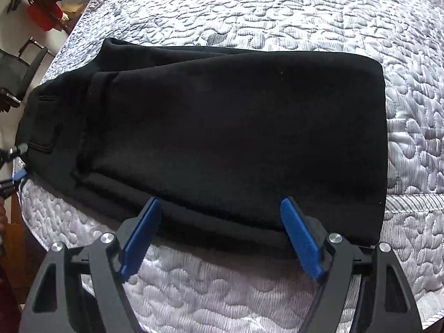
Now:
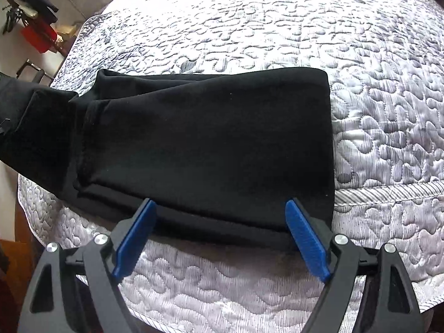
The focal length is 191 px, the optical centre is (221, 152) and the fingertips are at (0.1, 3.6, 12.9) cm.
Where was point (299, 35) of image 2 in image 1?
[342, 22]
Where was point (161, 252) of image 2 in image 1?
[180, 262]
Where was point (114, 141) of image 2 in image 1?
[122, 122]
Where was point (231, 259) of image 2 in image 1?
[265, 271]
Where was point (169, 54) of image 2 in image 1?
[192, 26]
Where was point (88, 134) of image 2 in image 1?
[91, 113]
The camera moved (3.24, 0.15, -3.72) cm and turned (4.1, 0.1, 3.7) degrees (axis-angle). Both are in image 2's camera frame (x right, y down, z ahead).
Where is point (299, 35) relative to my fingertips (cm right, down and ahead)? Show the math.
Same point in image 1: (342, 22)
Lens distortion: too large to triangulate
Depth by eye ≈ 20.9 cm
Right of the camera ≈ 10.7 cm
Down from the camera ≈ -16.0 cm
Offset = (right, down, depth) - fingertips = (10.7, -16.0, 20.9) - (0.1, 3.6, 12.9) = (10.6, -19.6, 8.0) cm
Would the fingertips close on that exact spot? no
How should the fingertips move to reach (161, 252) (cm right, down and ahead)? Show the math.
Same point in image 1: (180, 262)
Lens distortion: large, but it has little effect on this depth
Without the rotation = (180, 262) rotated by (-4.1, -0.1, -3.7) degrees = (186, 284)
Shift in y = 284 - 252 = 32 px
Pixels from centre = 284 - 152 = 132 px
Depth = (focal length * move down - pixels from centre * move ahead) / shift = (191 * 0.15 - 132 * (-3.72)) / 32 = (28.65 - (-491.04)) / 32 = 519.69 / 32 = 16.2 cm
Right of the camera ≈ -5.9 cm
Down from the camera ≈ 9.8 cm
Offset = (right, down, depth) - fingertips = (-5.9, 9.8, 16.2) - (0.1, 3.6, 12.9) = (-6.0, 6.2, 3.3) cm
Would the fingertips close on that exact spot? no
